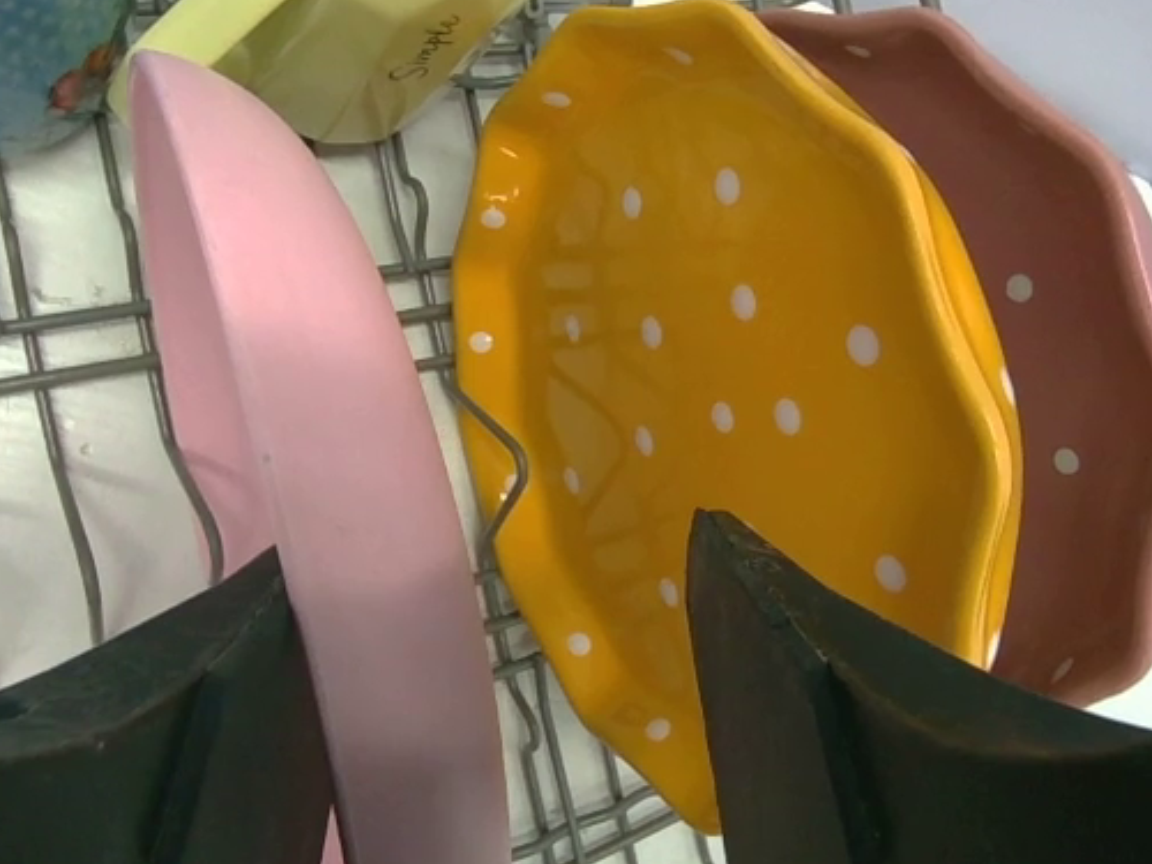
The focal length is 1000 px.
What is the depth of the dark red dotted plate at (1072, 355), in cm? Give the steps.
Actual size ~ 14.2 cm
Opposite edges: (921, 12), (1151, 666)
Size in pixels = sqrt((1151 - 921)**2 + (666 - 12)**2) = 693 px
Depth = focal length * actual size / size in pixels = 1000 * 14.2 / 693 = 20.5 cm
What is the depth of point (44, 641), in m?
0.264
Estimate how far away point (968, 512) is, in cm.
16.2
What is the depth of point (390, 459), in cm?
11.4
